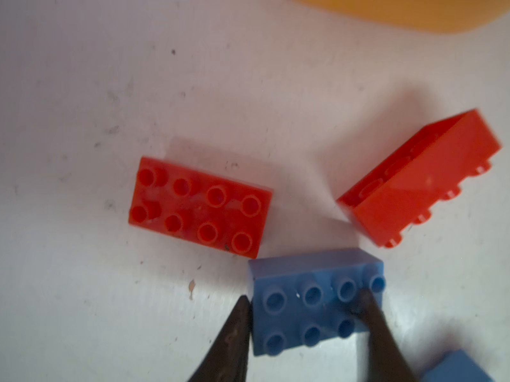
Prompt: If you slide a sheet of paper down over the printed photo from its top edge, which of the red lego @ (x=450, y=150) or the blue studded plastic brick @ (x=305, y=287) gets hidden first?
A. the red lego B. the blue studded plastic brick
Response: A

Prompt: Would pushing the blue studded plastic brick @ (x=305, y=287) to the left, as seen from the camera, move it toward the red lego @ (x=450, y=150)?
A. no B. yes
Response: A

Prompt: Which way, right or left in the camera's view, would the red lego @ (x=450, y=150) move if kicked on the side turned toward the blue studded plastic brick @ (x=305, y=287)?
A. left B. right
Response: B

